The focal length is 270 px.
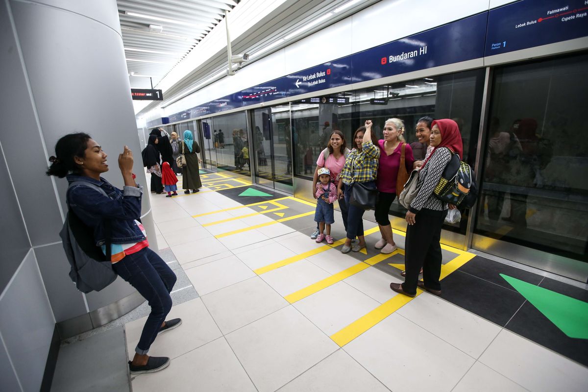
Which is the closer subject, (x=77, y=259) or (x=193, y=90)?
(x=77, y=259)

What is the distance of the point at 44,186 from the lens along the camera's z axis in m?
2.19

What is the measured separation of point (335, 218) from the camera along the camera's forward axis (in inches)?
206

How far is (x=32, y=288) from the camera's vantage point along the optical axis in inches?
78.5

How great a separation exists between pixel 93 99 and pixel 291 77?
15.7ft

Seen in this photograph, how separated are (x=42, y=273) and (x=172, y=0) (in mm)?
4977

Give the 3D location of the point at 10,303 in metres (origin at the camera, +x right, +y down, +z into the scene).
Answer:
(-1.67, 0.63, 1.59)

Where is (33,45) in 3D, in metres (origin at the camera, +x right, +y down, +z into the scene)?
(-1.97, -1.14, 2.06)

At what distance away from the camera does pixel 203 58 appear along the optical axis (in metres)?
7.77

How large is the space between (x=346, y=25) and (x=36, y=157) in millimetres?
4904

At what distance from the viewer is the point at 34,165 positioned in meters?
2.13

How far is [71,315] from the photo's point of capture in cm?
239

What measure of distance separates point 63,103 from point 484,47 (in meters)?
4.32

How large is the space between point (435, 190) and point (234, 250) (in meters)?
2.80

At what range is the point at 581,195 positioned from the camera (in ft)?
9.61

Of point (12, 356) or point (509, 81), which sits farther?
point (509, 81)

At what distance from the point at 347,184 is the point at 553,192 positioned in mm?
2331

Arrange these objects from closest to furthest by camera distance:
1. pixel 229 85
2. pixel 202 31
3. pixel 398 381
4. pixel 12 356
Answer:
pixel 12 356
pixel 398 381
pixel 202 31
pixel 229 85

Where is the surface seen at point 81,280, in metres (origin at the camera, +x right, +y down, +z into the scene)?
(-1.40, 0.56, 1.78)

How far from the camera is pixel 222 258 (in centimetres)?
376

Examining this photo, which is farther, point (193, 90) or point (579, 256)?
point (193, 90)

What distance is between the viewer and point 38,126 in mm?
2117

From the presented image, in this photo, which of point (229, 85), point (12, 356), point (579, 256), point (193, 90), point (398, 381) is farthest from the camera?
point (193, 90)
